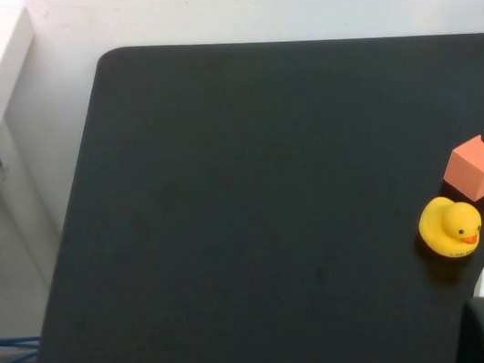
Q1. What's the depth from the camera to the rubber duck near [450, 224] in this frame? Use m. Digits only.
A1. 0.46

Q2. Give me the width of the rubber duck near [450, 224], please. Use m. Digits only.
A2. 0.05

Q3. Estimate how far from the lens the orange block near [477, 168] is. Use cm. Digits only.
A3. 51

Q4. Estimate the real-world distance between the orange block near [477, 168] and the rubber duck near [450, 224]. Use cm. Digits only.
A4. 8

